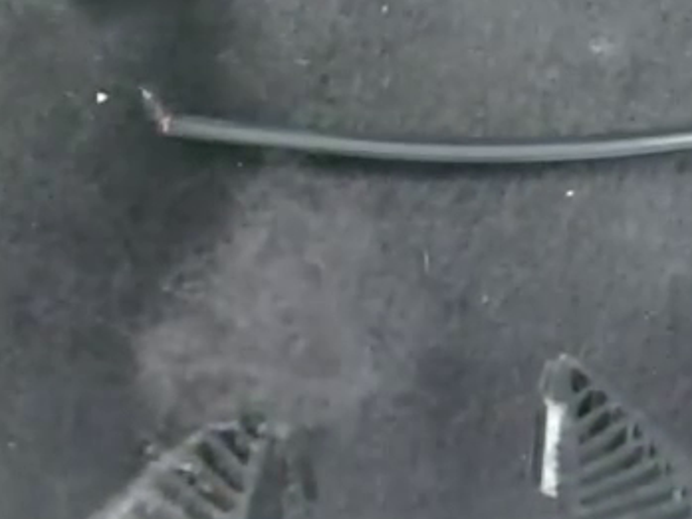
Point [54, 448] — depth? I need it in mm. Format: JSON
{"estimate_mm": 164}
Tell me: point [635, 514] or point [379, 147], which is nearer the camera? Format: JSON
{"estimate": "point [635, 514]"}
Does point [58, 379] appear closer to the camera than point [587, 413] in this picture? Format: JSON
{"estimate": false}
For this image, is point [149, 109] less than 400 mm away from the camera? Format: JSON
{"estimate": true}
